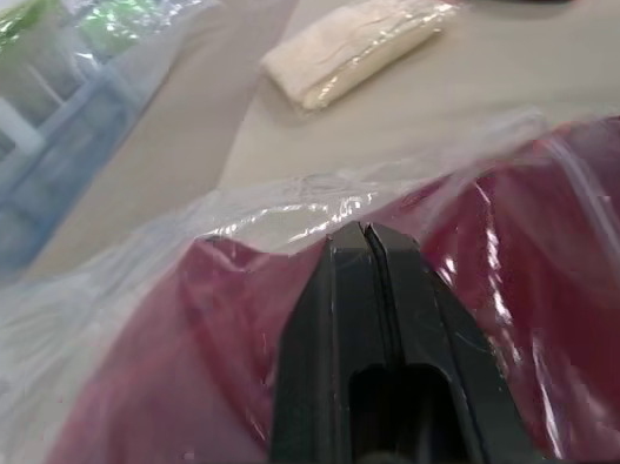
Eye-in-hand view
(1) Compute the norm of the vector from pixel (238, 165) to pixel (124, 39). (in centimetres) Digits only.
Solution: 17.7
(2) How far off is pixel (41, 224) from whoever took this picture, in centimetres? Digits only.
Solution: 30.4
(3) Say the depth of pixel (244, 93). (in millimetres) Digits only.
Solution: 331
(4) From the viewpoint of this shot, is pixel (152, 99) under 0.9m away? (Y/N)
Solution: Y
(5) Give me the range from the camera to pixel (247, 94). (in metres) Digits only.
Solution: 0.329
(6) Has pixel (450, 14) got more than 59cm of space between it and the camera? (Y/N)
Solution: N
